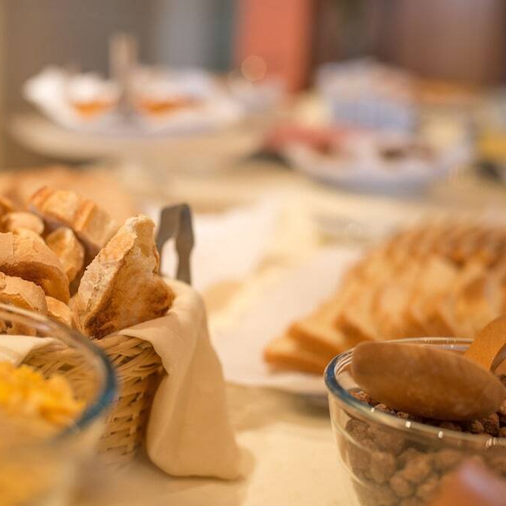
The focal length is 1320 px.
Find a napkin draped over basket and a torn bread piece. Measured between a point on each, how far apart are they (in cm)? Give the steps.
Napkin draped over basket: pixel (165, 393), depth ≈ 98.7 cm
Torn bread piece: pixel (123, 283), depth ≈ 95.4 cm
Offset in the image plane ≈ 8.8 cm
Depth offset = 98.7 − 95.4 = 3.3 cm
Straight-line distance = √(offset in the image plane² + depth offset²) = √(8.8² + 3.3²) = 9.4 cm
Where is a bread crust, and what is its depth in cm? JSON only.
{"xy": [23, 260], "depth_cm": 94.7}
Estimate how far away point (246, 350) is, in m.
1.321
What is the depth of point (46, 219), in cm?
102.8
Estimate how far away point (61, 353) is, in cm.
84.3
